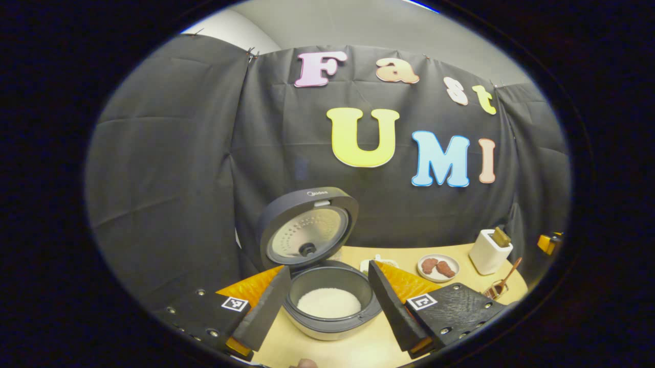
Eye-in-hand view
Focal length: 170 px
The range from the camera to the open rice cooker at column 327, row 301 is 0.37 m.
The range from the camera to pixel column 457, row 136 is 0.65 m.
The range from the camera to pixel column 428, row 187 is 0.74 m.
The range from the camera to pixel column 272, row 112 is 0.78 m.
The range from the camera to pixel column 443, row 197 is 0.73 m.
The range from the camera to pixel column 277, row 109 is 0.77 m.
